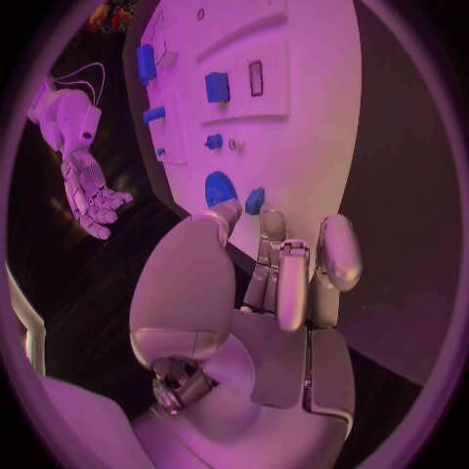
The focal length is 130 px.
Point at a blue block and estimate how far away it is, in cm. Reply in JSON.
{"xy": [256, 197], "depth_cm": 13.0}
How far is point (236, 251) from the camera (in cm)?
25.1
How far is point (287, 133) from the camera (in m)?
0.092
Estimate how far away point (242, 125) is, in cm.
11.5
